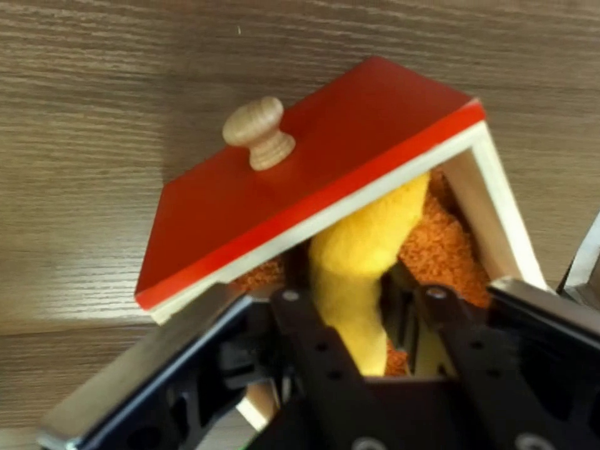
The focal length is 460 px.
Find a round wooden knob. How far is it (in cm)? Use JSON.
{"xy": [250, 130], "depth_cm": 15.4}
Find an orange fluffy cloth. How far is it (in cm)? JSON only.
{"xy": [439, 258], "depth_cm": 17.9}
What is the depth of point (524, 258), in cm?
14.4
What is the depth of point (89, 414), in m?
0.084
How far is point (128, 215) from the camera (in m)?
0.227
